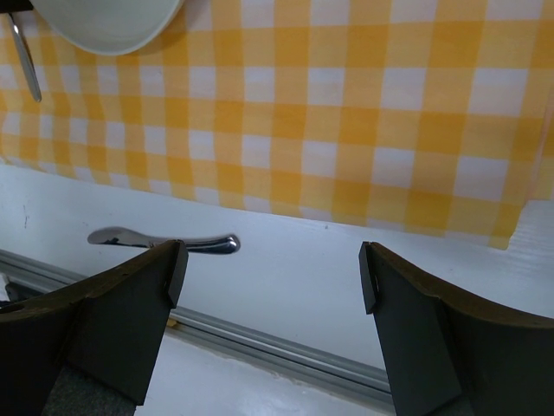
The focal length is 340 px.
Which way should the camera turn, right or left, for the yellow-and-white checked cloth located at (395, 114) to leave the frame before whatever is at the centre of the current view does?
left
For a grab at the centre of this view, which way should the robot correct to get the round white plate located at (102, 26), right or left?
left
